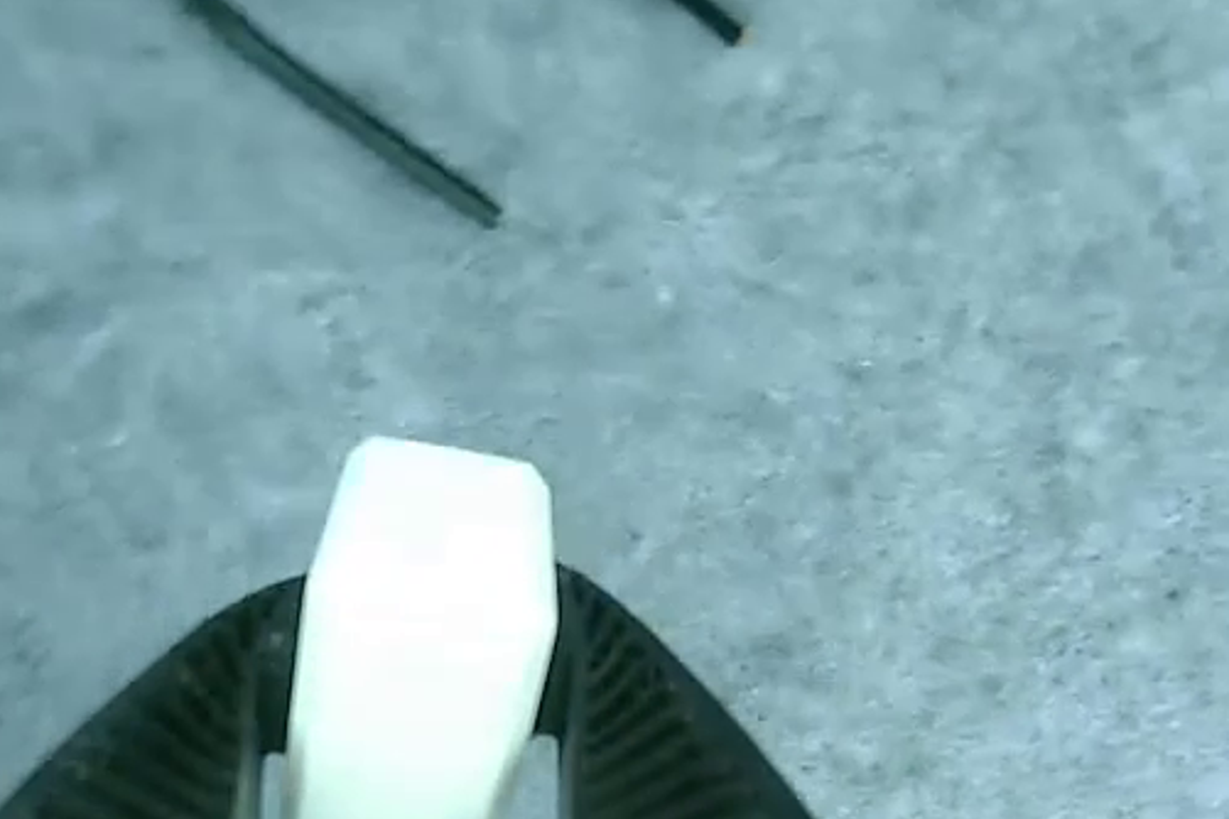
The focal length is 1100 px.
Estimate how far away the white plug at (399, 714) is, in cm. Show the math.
True span ≈ 2.2 cm
Edge pixels: (292, 697), (529, 736)
Apparent span = √((529 − 292)² + (736 − 697)²) = 240 px
Depth = focal length × true span ÷ apparent span = 1100 × 2.2 ÷ 240 = 10.1 cm
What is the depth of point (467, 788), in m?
0.101
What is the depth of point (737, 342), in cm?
18.8
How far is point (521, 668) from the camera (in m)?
0.097
